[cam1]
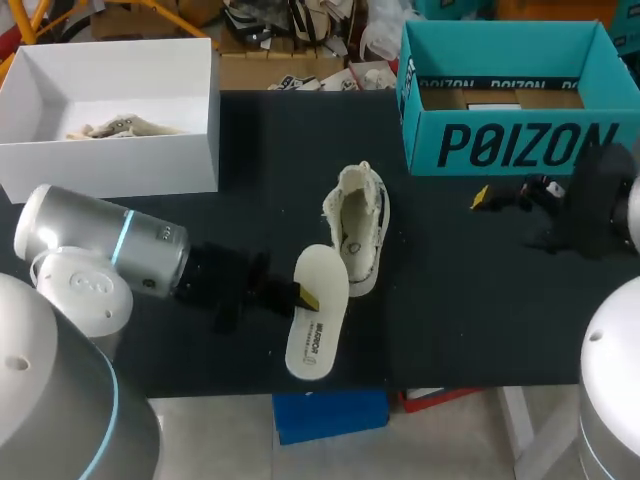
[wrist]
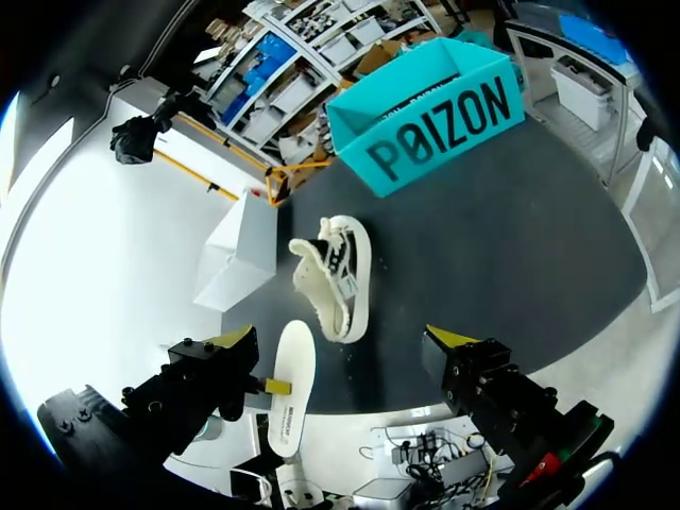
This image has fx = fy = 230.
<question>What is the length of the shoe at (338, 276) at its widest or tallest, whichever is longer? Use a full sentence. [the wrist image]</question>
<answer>Tip to tip, the shoe at (338, 276) measures about 0.238 m.</answer>
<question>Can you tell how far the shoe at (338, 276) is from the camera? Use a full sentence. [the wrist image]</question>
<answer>The shoe at (338, 276) has a depth from the camera of 0.372 m.</answer>
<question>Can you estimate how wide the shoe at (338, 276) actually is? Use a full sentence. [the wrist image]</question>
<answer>Measured across, the shoe at (338, 276) comes to 0.142 m.</answer>
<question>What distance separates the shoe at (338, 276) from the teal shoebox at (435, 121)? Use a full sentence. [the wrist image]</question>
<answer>The direct distance between the shoe at (338, 276) and the teal shoebox at (435, 121) works out to 0.324 m.</answer>
